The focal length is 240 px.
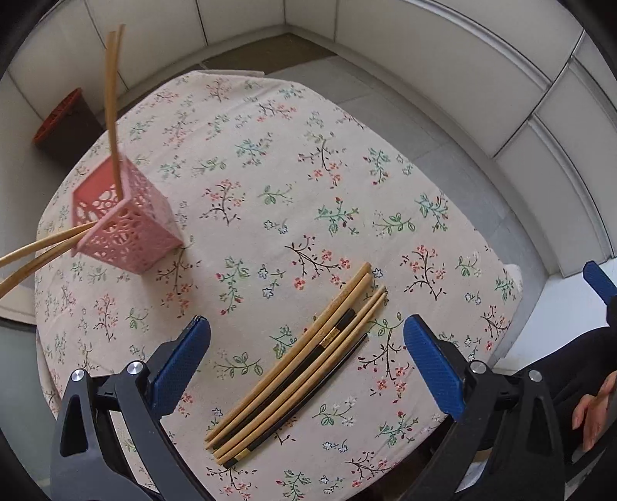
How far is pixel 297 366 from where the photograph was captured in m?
0.188

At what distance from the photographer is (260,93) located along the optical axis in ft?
0.978

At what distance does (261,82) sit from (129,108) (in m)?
0.903

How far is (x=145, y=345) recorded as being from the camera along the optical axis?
0.630 ft

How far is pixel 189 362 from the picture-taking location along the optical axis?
0.085 metres

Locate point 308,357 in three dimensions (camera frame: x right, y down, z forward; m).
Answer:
(0.000, 0.091, 0.191)

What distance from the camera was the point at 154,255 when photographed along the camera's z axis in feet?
0.686

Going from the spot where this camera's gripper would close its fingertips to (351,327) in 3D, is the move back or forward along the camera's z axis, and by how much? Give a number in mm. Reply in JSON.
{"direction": "forward", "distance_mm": 68}

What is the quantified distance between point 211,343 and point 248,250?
0.315ft

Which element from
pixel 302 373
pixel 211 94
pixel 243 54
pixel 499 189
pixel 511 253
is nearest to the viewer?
pixel 302 373

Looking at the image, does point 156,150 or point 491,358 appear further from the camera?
point 156,150

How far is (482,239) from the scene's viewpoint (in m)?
0.228

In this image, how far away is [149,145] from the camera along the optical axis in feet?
0.875

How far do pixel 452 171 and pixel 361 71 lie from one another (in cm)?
54.0

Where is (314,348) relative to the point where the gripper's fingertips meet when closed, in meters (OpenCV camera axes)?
(0.005, 0.048, 0.062)

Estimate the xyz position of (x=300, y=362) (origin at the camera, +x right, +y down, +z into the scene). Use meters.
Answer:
(-0.006, 0.094, 0.189)

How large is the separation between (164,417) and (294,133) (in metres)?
0.360

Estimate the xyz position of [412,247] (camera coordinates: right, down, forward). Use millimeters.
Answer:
(106, -5, 225)

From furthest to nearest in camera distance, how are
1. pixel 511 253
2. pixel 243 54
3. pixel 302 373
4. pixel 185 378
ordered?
pixel 243 54 → pixel 511 253 → pixel 302 373 → pixel 185 378

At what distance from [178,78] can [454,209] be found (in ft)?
1.633

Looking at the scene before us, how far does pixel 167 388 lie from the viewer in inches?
2.56

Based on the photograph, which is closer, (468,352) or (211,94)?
(468,352)

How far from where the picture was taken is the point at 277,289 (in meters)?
0.212

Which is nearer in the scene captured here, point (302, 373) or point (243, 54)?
point (302, 373)

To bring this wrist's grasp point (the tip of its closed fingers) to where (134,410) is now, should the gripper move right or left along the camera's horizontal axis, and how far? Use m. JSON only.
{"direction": "left", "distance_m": 0.051}

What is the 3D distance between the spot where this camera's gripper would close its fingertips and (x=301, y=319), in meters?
0.078

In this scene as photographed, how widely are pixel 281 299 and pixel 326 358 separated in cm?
6.6
